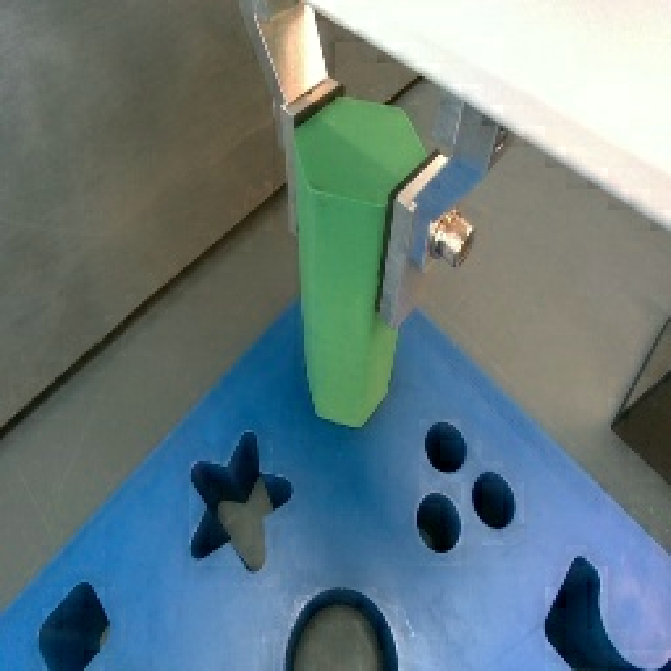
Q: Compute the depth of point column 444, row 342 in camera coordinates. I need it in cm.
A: 21.4 centimetres.
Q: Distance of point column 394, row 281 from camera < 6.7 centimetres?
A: No.
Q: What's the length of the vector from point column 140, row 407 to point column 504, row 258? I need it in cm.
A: 26.3 centimetres.
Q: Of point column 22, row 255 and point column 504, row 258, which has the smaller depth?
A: Point column 22, row 255.
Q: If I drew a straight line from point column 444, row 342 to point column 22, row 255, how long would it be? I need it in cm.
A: 24.2 centimetres.
